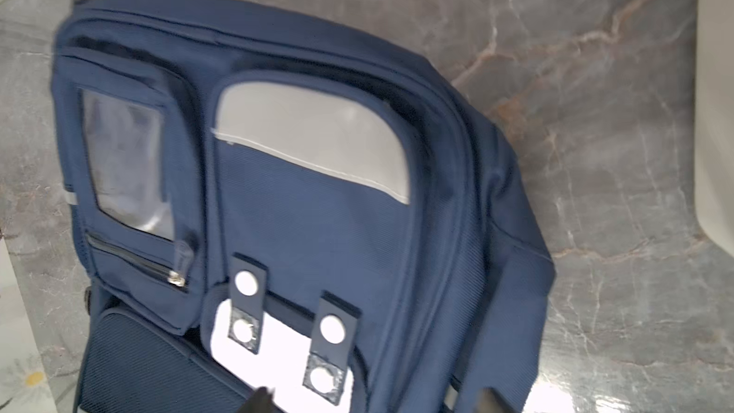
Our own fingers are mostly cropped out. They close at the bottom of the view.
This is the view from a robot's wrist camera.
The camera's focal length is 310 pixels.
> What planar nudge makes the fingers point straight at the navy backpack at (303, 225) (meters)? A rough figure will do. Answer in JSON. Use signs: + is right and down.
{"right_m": -0.03, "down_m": -0.02}
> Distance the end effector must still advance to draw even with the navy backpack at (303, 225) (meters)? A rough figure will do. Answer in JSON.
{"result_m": 0.08}
